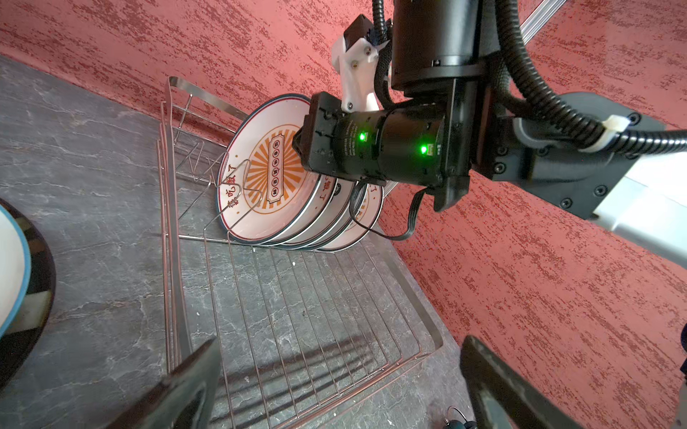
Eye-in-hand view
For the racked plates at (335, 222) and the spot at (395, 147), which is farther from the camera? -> the racked plates at (335, 222)
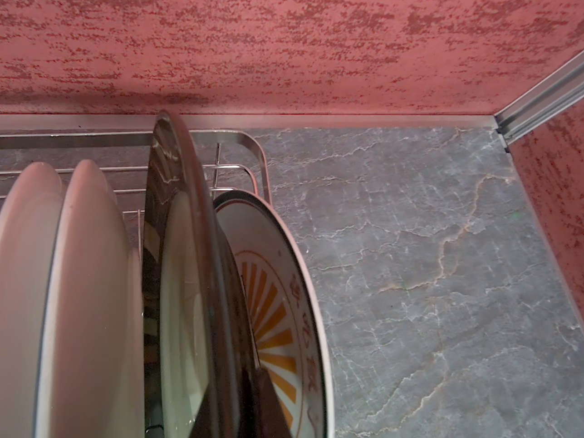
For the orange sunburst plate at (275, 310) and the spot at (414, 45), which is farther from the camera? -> the spot at (414, 45)
